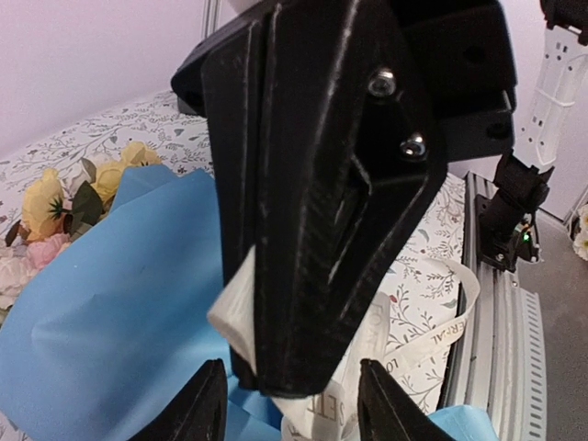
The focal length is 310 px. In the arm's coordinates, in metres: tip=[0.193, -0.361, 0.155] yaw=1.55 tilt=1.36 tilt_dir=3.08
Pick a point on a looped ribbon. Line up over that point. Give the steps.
Looped ribbon: pixel (233, 317)
Where the gripper would land: (292, 374)
Gap right in the image ≈ -0.020 m
Gap up in the image ≈ -0.014 m, ignoring height (the point only appears above the landing spot because of the viewpoint)
Image right, in the arm's axes = (cos(yaw), sin(yaw)) = (cos(1.55), sin(1.55)) = (0.021, 1.000)
Image up, in the arm's axes = (-sin(yaw), cos(yaw)) = (-1.000, 0.021)
Move = gap right · image right + gap up · image up = -0.020 · (0.021, 1.000) + (-0.014) · (-1.000, 0.021) = (0.014, -0.020) m
New position = tip + move = (0.193, -0.361) + (0.014, -0.020) = (0.207, -0.381) m
Distance to move = √(0.014² + (-0.020)²) = 0.024 m
Lined up before the move (within 0.02 m)? 0.024 ≥ 0.02, so no
